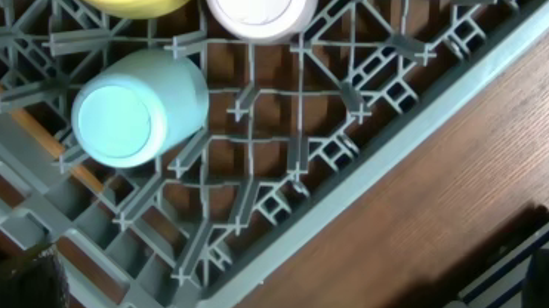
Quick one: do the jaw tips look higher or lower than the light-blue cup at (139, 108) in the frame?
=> lower
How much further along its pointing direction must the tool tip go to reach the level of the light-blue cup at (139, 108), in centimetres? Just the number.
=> 17.7
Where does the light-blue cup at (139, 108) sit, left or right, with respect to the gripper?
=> left
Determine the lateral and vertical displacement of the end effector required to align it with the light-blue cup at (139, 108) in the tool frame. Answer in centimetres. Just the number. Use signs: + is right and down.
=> [-8.9, 5.1]
